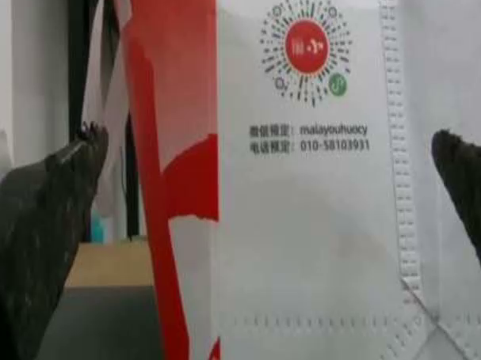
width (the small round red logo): 0.021m
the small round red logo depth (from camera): 0.191m
